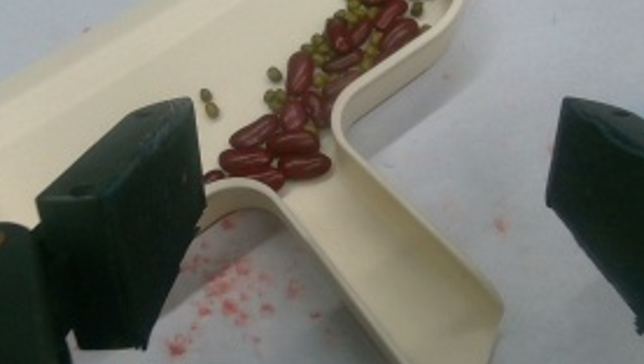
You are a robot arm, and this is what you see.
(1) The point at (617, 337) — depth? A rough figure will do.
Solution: 5 in
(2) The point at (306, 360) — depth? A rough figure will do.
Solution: 5 in
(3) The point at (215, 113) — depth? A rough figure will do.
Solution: 7 in
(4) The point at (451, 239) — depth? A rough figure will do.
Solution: 5 in
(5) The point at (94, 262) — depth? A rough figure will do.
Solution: 3 in
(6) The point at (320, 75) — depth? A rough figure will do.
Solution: 7 in
